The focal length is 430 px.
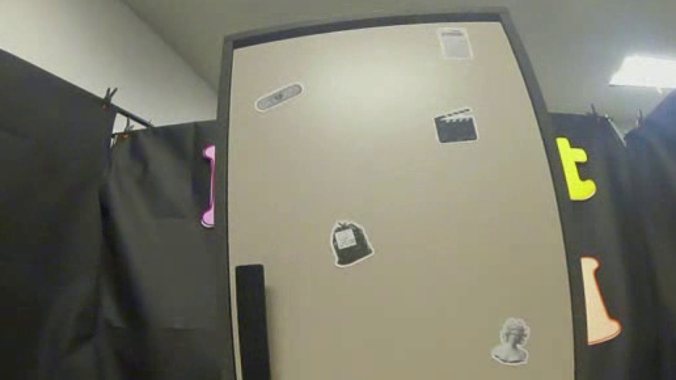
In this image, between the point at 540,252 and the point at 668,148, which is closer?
the point at 540,252

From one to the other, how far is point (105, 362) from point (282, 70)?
1.002 meters

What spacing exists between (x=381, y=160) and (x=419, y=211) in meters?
0.073

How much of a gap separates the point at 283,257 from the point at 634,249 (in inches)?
49.34

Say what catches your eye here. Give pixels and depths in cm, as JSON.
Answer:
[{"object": "closed cabinet door", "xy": [398, 308], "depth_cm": 38.7}]

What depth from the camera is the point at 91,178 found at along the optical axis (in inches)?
46.97

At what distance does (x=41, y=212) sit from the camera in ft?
3.268

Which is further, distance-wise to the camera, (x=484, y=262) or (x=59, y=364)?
(x=59, y=364)

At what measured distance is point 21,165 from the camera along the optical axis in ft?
3.194

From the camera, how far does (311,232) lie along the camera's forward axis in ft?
1.403

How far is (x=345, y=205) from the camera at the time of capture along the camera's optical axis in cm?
43.2

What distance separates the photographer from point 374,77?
1.581 feet

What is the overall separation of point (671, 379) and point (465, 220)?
1055 mm

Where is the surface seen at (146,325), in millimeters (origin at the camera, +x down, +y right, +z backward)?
(402, -530, -1034)

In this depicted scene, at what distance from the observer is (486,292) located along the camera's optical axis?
0.379m

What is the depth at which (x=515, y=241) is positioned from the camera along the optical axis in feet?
1.282

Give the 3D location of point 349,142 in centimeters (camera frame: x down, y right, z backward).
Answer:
(-5.9, 1.2, -45.7)

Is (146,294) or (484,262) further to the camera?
(146,294)
